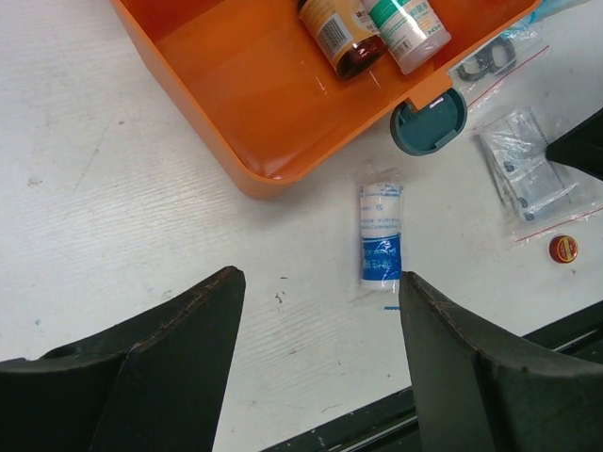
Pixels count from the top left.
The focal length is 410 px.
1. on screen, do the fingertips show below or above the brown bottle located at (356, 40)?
Below.
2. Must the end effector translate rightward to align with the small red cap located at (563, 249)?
Yes.
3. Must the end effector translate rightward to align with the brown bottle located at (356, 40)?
Yes.
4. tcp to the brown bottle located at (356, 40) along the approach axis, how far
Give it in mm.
211 millimeters.
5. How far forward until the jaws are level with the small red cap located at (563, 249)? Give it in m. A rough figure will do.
0.15 meters.
